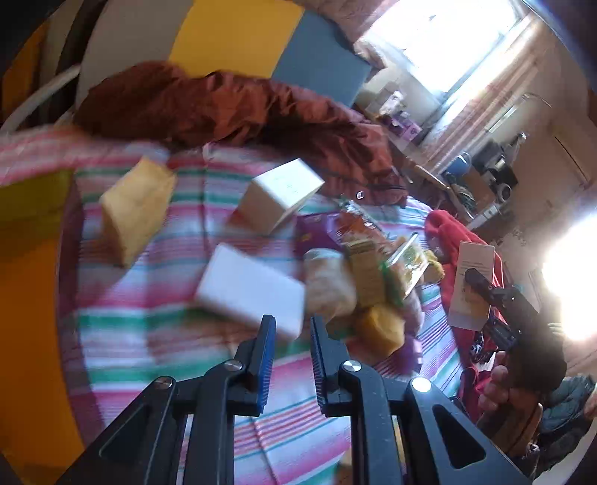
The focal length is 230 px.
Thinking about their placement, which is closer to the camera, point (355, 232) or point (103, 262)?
point (103, 262)

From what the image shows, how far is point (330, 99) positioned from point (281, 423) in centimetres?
47.8

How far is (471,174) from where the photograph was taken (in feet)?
4.522

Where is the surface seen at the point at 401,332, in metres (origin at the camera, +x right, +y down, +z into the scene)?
(0.126, 0.084, 0.238)

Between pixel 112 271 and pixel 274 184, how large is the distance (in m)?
0.183

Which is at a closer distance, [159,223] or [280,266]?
[159,223]

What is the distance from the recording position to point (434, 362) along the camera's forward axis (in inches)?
11.55

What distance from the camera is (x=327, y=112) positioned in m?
0.337

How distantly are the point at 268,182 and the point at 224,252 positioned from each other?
8.7 cm

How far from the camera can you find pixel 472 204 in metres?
1.324

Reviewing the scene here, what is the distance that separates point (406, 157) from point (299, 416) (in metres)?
0.980

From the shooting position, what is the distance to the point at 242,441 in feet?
0.450

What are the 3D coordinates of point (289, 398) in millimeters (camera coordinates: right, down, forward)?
(-3, 122, 177)

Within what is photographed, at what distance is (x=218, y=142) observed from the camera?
295 millimetres

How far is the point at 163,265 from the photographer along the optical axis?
0.187 metres

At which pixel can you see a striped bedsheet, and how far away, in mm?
(149, 336), 152 mm

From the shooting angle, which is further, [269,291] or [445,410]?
[269,291]

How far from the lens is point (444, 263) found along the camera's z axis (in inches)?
17.65
